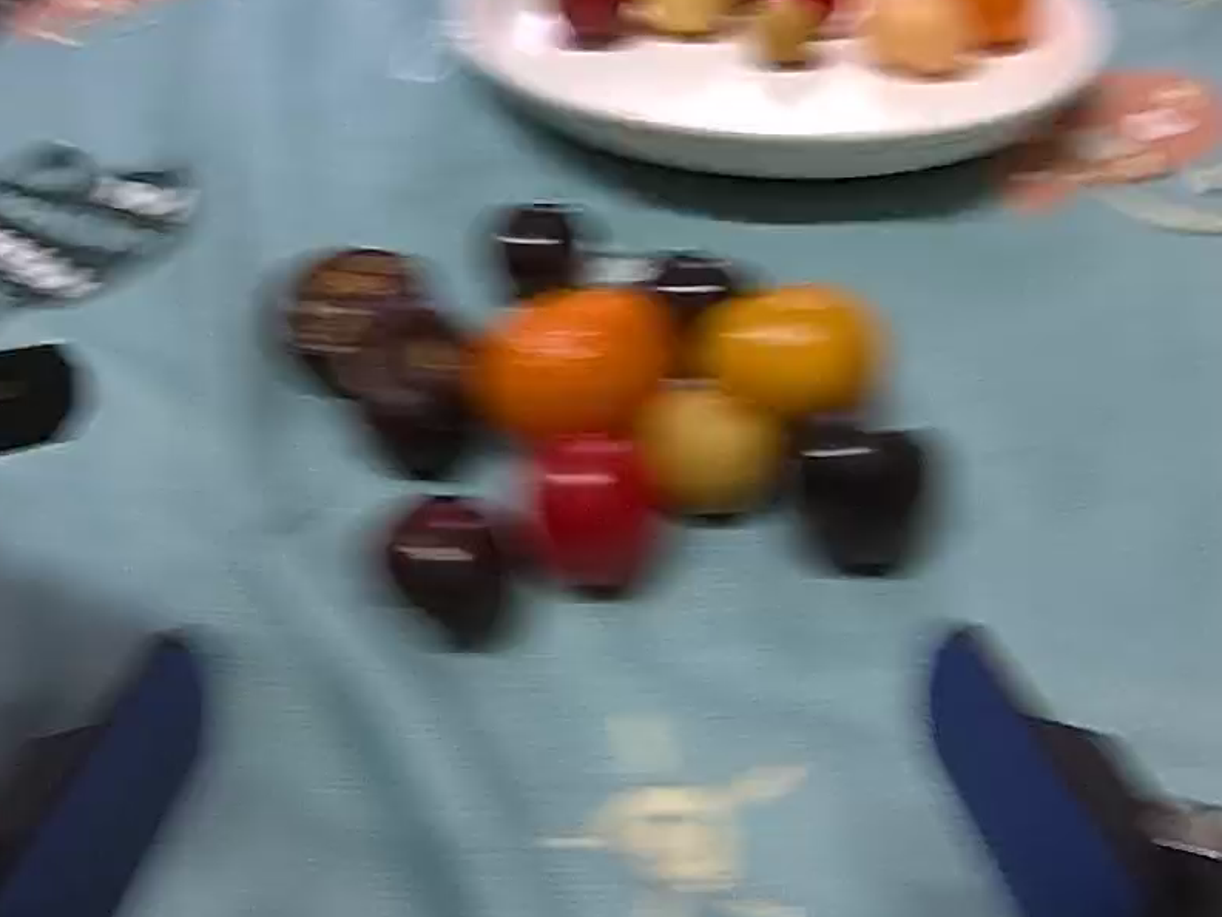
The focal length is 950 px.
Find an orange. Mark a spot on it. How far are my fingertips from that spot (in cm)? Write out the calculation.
Where the fingertips would meet: at (579, 638), depth ≈ 12.9 cm
Orange: at (570, 362), depth ≈ 20.6 cm
Ahead = object depth - fingertip depth = 20.6 - 12.9 = 7.7 cm
Right of the fingertips ≈ -0.1 cm
Down from the fingertips ≈ -4.0 cm
Straight-line distance = sqrt(ahead^2 + right^2 + down^2) = sqrt(7.7^2 + (-0.1)^2 + (-4.0)^2) = 8.7 cm
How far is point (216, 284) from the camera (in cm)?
29.5
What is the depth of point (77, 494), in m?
0.233
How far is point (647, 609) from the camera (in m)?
0.193
